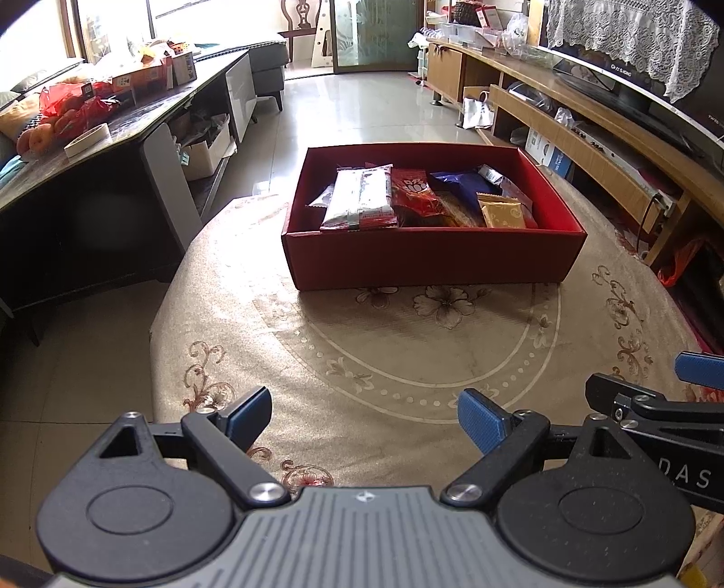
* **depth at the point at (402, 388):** 25.3 centimetres
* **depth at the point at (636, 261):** 33.2 centimetres
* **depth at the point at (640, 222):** 41.7 centimetres
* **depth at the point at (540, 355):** 26.5 centimetres
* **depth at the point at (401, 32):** 200.8 centimetres
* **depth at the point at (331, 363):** 26.8 centimetres
